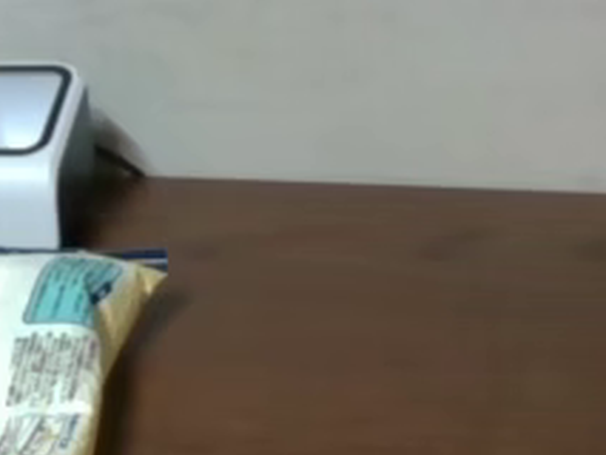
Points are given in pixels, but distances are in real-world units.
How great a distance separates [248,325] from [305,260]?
0.074 metres

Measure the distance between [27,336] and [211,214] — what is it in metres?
0.215

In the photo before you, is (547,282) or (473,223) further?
(473,223)

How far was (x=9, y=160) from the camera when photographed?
1.606 ft

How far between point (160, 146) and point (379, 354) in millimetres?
253

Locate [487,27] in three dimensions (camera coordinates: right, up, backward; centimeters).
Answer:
(10.7, 11.6, -55.8)

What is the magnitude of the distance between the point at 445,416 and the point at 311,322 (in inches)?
3.71

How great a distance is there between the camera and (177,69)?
1.947 feet

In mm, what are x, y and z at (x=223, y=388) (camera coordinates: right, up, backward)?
(-36, -72, -408)

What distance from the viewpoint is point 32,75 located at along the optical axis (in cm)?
54.4

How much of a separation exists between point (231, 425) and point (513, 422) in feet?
0.386

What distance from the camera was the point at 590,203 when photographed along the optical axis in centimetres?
57.8

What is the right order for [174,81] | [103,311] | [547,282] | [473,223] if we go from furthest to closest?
[174,81], [473,223], [547,282], [103,311]

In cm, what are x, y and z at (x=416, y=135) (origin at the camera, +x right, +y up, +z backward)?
(7.0, 5.7, -59.2)

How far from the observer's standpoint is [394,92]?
582mm

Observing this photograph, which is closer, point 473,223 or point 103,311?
point 103,311

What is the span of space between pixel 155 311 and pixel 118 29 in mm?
207

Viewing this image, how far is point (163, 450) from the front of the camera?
1.216ft

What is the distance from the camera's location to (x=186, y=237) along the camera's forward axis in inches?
21.48

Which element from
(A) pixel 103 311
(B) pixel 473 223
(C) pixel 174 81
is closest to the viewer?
(A) pixel 103 311

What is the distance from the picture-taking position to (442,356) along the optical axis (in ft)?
1.409

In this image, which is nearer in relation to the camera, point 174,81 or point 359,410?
point 359,410

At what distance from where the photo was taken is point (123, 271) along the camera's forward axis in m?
0.422
